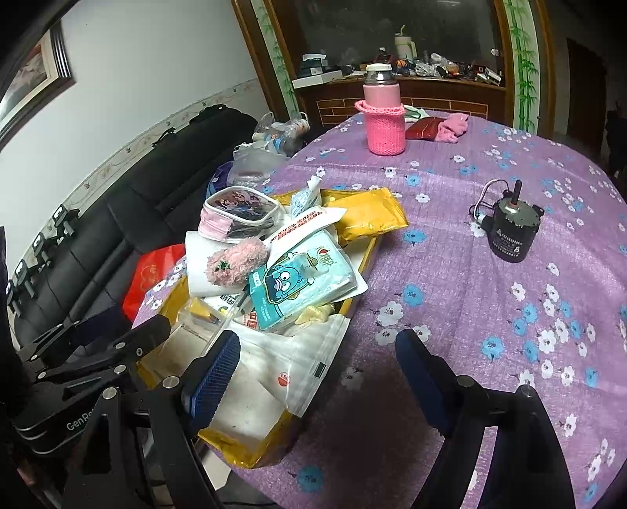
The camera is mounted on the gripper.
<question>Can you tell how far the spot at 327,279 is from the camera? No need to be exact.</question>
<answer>approx. 16 cm</answer>
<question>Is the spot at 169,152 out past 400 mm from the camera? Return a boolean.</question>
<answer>true</answer>
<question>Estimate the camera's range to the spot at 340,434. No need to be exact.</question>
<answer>approx. 15 cm</answer>
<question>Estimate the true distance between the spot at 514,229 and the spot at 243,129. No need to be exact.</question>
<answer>approx. 142 cm</answer>
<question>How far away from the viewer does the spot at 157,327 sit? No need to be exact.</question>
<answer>approx. 13 cm</answer>
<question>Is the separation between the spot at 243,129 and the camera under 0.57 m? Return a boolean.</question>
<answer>false</answer>
